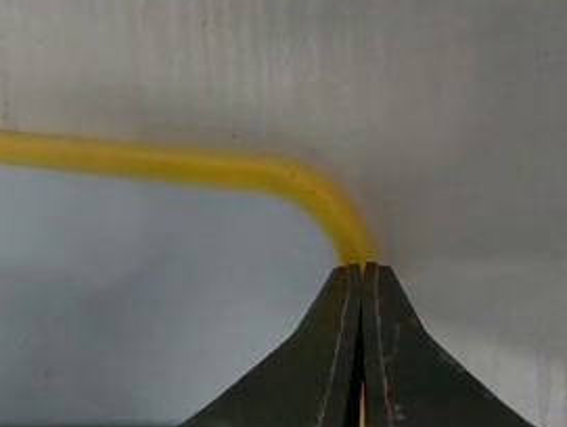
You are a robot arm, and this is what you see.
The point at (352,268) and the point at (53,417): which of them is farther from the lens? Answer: point at (53,417)
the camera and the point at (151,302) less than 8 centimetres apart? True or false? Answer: False
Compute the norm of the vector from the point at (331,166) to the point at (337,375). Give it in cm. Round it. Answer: 6
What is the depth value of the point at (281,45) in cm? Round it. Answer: 14
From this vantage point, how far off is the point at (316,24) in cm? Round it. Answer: 14
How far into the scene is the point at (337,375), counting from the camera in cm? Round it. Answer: 9
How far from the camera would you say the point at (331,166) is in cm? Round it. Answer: 15
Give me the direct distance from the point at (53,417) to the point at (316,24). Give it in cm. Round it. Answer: 12
